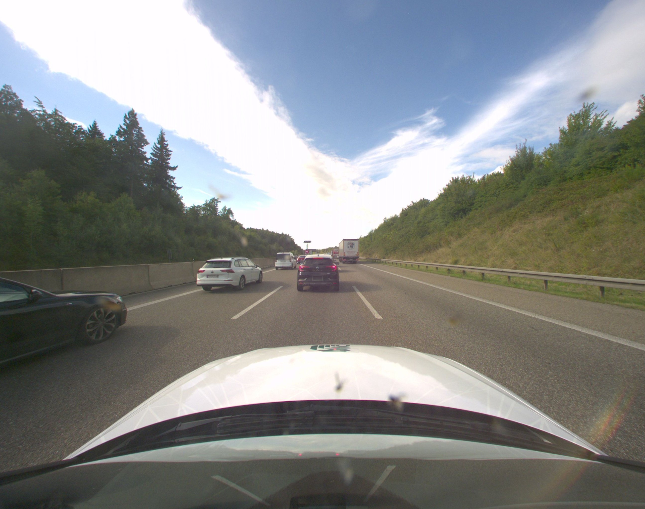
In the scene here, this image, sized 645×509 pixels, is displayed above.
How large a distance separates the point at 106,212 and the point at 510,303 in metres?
50.0

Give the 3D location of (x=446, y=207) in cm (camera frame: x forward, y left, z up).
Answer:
(4435, -2202, 834)

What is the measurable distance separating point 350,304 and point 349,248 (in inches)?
1242

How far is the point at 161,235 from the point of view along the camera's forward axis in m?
42.7

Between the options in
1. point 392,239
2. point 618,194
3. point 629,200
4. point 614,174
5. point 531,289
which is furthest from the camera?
point 392,239

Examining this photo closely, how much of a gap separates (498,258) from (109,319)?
21581 millimetres

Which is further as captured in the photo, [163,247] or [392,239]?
[392,239]

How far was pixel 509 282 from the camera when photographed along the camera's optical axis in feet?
38.9

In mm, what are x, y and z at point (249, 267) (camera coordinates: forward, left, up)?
(11827, 3787, -714)

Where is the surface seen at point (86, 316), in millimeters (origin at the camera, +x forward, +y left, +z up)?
(4077, 4061, -1052)

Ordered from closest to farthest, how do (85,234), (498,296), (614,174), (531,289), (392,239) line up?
(498,296) → (531,289) → (614,174) → (85,234) → (392,239)

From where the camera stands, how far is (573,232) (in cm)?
1314

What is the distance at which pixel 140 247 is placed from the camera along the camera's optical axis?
37875 mm

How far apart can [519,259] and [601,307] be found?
1128 centimetres

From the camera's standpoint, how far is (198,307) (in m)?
7.20

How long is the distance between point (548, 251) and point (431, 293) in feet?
36.9

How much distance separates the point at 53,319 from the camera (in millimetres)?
3615

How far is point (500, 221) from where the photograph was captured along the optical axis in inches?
1010

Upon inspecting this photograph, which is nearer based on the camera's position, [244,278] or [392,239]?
[244,278]

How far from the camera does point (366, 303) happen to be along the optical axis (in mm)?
7446

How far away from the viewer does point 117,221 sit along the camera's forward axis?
38.9m

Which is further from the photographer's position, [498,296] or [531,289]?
[531,289]

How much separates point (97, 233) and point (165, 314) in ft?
116
